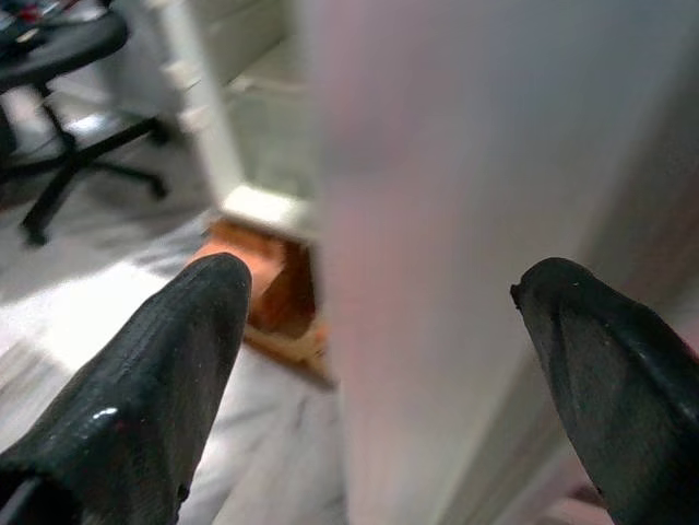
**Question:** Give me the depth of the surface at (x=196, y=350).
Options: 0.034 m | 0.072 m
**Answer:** 0.072 m

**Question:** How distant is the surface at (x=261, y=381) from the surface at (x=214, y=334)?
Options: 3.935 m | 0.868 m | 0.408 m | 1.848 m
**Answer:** 0.868 m

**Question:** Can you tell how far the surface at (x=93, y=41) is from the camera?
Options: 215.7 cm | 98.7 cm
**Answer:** 98.7 cm

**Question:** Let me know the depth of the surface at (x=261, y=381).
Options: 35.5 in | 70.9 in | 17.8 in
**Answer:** 35.5 in

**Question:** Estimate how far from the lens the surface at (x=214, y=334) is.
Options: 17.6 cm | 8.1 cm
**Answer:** 8.1 cm

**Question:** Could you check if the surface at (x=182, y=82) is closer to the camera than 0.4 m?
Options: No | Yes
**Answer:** No

